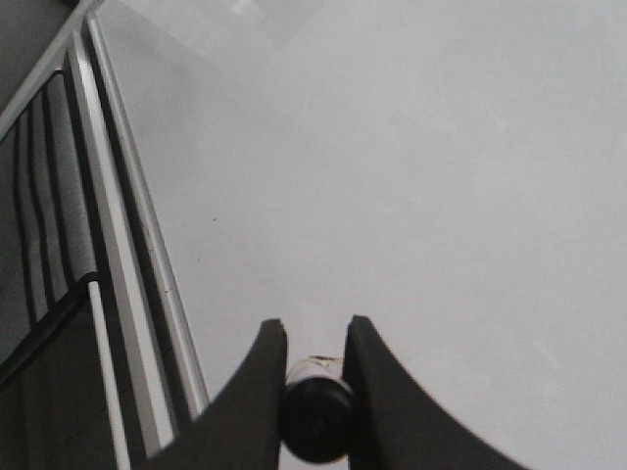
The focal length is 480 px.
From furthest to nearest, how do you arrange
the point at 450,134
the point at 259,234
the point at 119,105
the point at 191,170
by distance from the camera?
the point at 119,105, the point at 191,170, the point at 259,234, the point at 450,134

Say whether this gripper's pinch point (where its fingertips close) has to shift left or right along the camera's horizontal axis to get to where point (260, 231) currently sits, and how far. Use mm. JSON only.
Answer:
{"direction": "left", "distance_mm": 44}

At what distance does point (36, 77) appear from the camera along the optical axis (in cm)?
74.6

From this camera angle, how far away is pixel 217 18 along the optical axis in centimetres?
49.3

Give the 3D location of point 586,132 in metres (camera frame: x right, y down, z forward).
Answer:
(0.136, -0.047, 0.245)

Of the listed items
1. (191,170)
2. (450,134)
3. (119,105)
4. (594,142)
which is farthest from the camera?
(119,105)

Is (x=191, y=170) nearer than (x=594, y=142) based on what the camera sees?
No

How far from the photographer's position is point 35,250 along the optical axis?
0.568 metres

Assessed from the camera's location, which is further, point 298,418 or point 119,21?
point 119,21

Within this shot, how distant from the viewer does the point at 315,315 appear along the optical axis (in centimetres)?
31.5

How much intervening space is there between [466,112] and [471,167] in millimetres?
37

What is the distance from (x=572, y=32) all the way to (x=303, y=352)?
24.3 centimetres

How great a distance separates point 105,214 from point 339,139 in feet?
0.935

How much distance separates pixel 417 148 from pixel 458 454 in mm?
259

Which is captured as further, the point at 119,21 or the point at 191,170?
the point at 119,21

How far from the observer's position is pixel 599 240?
22.9 centimetres

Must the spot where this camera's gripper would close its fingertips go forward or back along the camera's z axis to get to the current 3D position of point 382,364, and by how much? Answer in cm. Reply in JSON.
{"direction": "back", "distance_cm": 2.8}

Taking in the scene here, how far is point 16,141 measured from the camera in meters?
0.715

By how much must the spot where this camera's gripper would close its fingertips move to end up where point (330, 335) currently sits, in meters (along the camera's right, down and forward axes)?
(0.008, 0.039, 0.188)

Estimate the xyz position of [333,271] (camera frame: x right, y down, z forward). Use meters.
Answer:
(0.011, 0.031, 0.317)

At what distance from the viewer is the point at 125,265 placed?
45.2 centimetres

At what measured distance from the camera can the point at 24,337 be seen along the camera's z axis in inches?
20.68

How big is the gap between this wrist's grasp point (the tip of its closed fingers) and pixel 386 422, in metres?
0.047

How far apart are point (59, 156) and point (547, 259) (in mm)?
588

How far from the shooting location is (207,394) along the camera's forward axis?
0.350 metres

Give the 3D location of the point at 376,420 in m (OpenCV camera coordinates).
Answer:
(0.009, 0.030, 0.073)

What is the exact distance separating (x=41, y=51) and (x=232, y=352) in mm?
673
